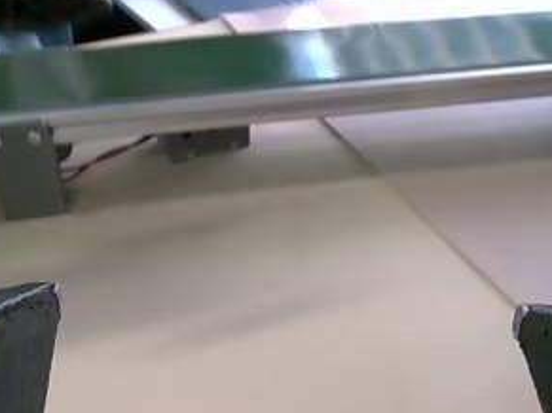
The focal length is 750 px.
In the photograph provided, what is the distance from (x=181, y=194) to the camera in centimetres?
44.8

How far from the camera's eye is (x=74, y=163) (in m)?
0.475

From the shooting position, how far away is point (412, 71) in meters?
0.415

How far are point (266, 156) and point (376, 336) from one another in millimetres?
172

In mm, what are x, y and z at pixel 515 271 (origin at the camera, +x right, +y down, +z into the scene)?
(121, 34, 387)

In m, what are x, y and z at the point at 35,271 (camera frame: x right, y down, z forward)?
(-0.127, 0.035, 0.390)

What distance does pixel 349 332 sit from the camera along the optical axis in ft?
1.146

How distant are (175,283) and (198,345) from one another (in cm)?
4.7

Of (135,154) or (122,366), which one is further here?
(135,154)

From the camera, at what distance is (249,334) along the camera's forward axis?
1.145ft

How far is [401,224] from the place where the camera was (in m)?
0.425

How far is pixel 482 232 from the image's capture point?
416 millimetres

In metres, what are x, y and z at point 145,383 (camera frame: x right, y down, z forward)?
(-0.057, 0.077, 0.321)

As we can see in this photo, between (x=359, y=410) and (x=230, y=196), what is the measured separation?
176 mm

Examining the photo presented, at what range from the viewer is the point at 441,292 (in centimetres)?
37.4

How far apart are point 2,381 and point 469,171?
0.419m

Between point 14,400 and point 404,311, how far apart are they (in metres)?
0.299

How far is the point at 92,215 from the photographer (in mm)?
429

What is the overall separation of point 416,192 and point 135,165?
173 mm
